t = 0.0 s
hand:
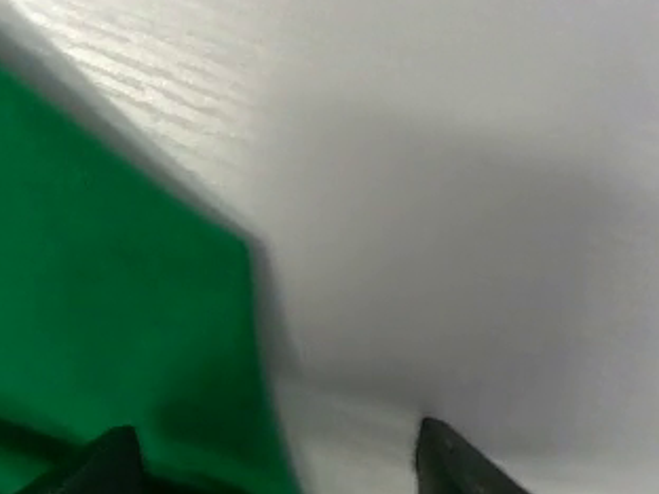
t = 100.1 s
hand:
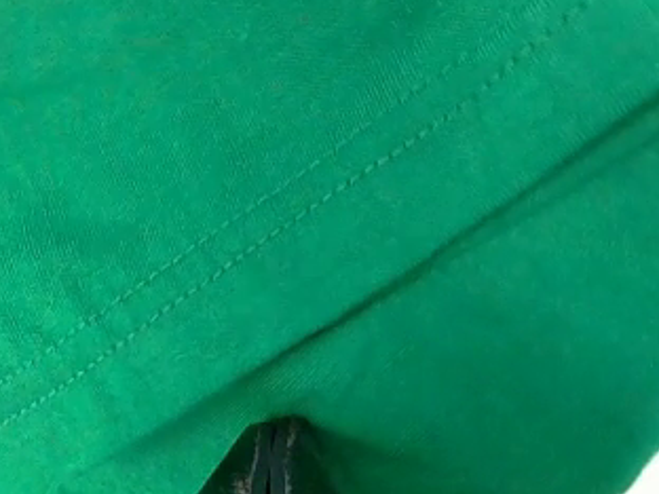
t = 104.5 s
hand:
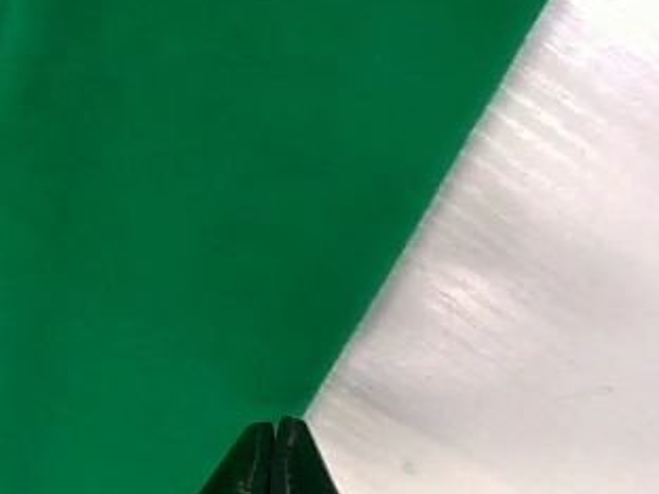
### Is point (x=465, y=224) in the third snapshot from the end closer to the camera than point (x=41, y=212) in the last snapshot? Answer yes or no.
yes

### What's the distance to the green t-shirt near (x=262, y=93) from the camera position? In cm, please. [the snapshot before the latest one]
13.6 cm

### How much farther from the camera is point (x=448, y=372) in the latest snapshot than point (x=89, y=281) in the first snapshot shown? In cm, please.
2.4 cm

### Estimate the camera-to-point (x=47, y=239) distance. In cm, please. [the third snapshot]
15.0 cm

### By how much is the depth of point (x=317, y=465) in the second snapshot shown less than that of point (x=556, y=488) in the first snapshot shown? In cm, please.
2.7 cm

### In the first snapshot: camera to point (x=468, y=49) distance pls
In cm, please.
11.5 cm

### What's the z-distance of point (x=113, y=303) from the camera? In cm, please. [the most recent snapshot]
15.5 cm

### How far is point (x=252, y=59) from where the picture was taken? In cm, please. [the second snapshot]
13.6 cm

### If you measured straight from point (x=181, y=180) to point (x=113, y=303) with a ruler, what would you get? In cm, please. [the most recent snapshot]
2.9 cm

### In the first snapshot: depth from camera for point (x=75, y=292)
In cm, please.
14.0 cm

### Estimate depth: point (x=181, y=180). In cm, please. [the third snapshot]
14.4 cm

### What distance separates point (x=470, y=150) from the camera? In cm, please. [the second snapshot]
12.8 cm

